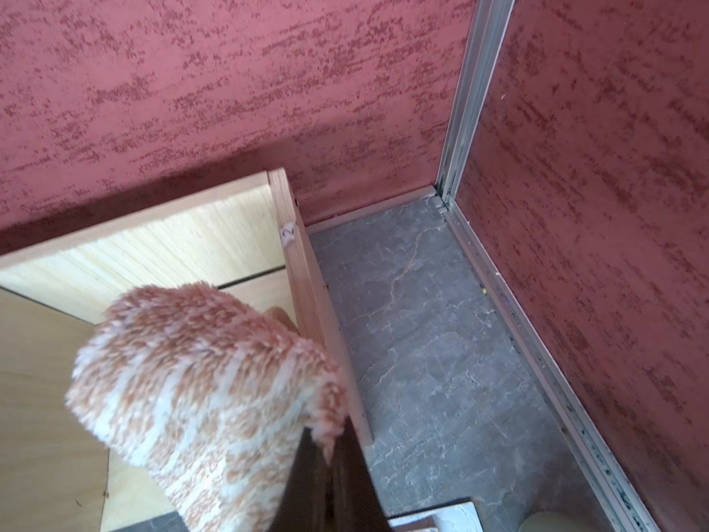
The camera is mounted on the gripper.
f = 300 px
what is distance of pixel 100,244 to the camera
17.4 cm
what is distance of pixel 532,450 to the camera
42.4 cm
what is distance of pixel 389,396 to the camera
45.9 cm
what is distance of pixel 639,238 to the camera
33.0 cm
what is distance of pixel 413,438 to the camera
43.4 cm
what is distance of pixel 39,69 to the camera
27.8 cm
